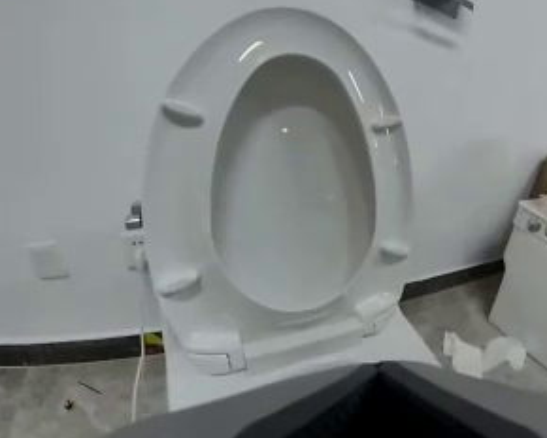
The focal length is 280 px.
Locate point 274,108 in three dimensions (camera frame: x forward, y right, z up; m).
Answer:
(0.358, -0.003, 0.140)

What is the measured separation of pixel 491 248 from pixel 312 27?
1.22 m

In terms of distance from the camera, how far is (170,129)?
305mm

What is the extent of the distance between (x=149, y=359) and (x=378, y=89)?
90.6cm

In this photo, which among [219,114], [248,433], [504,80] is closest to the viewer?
[248,433]

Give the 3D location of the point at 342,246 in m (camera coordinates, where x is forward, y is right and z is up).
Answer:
(0.398, 0.097, -0.039)

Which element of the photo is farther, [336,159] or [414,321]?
[414,321]

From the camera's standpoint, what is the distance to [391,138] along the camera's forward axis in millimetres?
355

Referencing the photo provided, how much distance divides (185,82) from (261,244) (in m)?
0.21

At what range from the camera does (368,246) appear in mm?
369

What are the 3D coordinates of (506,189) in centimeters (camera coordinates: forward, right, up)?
(88.3, 91.6, 12.7)

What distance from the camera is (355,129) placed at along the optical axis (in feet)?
1.14

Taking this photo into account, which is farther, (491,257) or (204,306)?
(491,257)

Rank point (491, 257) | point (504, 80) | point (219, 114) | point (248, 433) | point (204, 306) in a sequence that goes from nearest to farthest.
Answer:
point (248, 433), point (219, 114), point (204, 306), point (504, 80), point (491, 257)

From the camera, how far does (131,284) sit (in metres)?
0.74

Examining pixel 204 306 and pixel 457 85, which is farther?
pixel 457 85

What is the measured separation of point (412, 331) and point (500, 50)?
896mm

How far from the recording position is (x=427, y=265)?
0.96m

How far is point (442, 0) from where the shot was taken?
0.53 m

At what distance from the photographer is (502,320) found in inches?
30.27

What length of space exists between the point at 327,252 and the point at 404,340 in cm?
19.3

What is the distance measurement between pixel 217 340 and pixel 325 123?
314mm

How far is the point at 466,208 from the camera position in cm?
87.9
